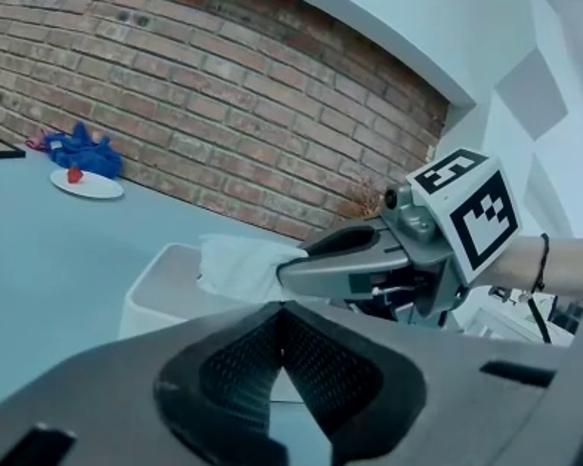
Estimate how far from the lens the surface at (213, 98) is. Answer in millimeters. Around 505 millimeters.
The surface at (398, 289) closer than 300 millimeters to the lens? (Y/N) Y
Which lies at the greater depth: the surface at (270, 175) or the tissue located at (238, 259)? The surface at (270, 175), by depth.
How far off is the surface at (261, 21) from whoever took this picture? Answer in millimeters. I'd estimate 455 millimeters.
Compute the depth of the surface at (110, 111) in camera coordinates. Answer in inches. 17.3 inches.
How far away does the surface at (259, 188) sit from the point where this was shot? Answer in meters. It's roughly 0.620 meters from the lens.
